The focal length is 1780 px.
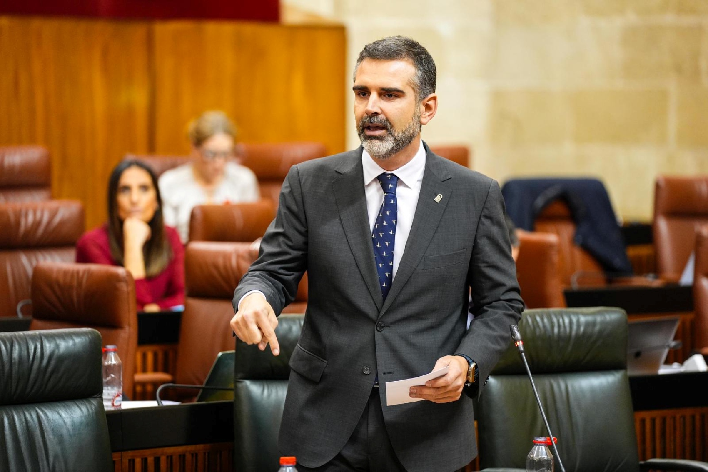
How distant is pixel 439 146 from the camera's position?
1168cm

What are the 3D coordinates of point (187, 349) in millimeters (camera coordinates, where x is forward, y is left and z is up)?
(6805, 636, -435)

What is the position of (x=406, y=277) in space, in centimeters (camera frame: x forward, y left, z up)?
(354, -10, -8)

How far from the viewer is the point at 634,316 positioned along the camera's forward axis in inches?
322

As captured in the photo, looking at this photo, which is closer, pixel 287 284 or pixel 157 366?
pixel 287 284

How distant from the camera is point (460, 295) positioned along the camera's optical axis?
3676 mm

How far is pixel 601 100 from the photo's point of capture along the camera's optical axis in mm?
14117

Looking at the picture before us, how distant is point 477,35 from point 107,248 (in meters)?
6.79

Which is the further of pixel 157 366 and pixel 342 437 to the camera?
pixel 157 366

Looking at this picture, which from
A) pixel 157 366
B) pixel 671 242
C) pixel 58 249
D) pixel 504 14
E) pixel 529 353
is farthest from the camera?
pixel 504 14

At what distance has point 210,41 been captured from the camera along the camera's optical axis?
1272 cm

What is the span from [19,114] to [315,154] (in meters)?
2.16

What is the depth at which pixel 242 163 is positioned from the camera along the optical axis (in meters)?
11.2

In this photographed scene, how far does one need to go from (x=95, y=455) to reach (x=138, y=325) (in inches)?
101

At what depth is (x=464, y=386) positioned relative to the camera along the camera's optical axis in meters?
3.56

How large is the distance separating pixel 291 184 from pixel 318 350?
1.18 feet

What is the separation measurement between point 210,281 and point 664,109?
748cm

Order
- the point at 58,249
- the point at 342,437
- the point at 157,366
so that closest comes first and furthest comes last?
the point at 342,437
the point at 157,366
the point at 58,249

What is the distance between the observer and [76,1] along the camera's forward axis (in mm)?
12289

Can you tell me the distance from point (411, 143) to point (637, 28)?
33.7 feet

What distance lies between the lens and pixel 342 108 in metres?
13.4

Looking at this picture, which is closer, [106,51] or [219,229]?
[219,229]

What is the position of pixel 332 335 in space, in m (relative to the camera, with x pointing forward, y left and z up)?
(3.61, 0.04, -0.20)
